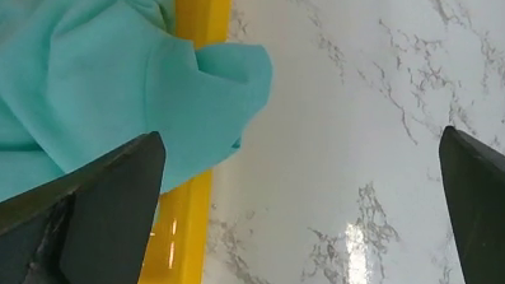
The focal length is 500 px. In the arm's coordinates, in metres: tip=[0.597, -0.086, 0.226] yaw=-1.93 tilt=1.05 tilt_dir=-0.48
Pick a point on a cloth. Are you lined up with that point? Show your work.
Cloth: pixel (61, 66)
Spot straight below the gripper: (245, 155)
Offset right in the image ≈ -0.109 m
Offset up in the image ≈ 0.050 m
Image right, in the arm's axes = (cos(yaw), sin(yaw)) = (cos(-1.93), sin(-1.93)) = (-0.352, -0.936)
Image up, in the arm's axes = (-sin(yaw), cos(yaw)) = (0.936, -0.352)
Move = offset right × image right + offset up × image up = -0.109 × (-0.352, -0.936) + 0.050 × (0.936, -0.352) = (0.085, 0.084) m
Goal = tip + move = (0.597, -0.086) + (0.085, 0.084) = (0.682, -0.002) m
Length of the move = √(0.085² + 0.084²) = 0.120 m
Lined up (within 0.02 m)? 0.120 ≥ 0.02, so no
